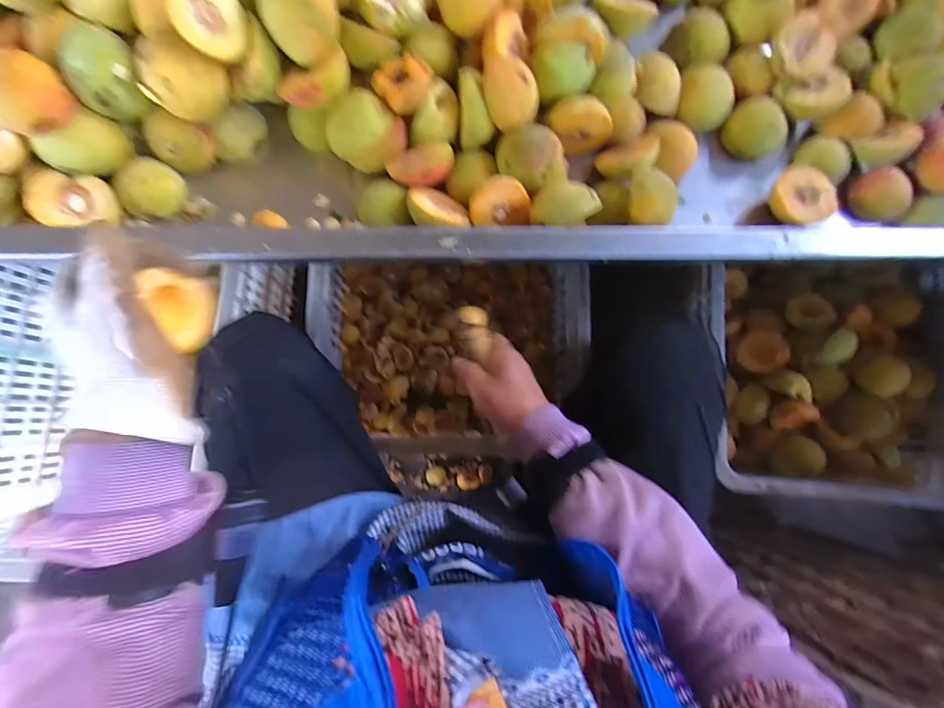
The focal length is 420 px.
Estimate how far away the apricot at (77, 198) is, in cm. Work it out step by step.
Endpoints: (21, 198), (117, 198)
True size ~ 8.4 cm
Apparent size = 117 - 21 = 96 px
Distance from the camera = focal length * true size / apparent size = 420 * 8.4 / 96 = 36.8 cm
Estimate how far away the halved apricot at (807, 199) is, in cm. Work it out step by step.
Endpoints: (767, 199), (838, 199)
True size ~ 7.0 cm
Apparent size = 838 - 767 = 71 px
Distance from the camera = focal length * true size / apparent size = 420 * 7.0 / 71 = 41.4 cm
